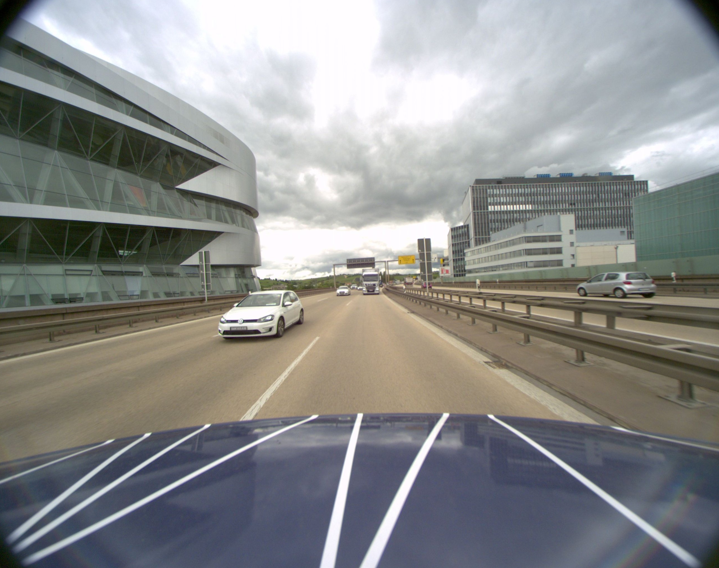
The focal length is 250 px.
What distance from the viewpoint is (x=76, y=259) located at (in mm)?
32645

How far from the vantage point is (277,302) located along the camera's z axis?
30.3ft

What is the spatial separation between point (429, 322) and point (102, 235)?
45063 millimetres

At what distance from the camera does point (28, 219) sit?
28.0m

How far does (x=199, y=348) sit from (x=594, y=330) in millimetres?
10313

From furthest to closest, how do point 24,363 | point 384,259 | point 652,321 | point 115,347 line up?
point 384,259
point 115,347
point 24,363
point 652,321

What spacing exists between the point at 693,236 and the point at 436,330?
55.2 metres

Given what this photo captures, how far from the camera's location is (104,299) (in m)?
34.4

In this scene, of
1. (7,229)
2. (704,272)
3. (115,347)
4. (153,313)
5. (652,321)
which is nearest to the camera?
(652,321)

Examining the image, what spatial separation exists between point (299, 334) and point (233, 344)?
81.7 inches

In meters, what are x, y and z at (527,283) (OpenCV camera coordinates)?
(18.37, -0.03, 27.58)

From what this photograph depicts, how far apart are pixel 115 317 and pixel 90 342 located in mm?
3088

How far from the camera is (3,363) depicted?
6287 millimetres

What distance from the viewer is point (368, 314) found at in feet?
44.7

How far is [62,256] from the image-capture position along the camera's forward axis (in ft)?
103

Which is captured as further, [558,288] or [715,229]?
[715,229]

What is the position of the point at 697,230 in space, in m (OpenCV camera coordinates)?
(49.01, -7.65, 36.64)

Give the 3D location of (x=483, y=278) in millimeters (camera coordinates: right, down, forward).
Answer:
(20574, -819, 42065)

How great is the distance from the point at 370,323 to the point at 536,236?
82822 mm

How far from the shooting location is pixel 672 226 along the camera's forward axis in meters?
39.5

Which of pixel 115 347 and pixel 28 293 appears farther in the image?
pixel 28 293

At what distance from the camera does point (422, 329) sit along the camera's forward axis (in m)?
8.81

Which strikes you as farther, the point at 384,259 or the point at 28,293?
the point at 384,259
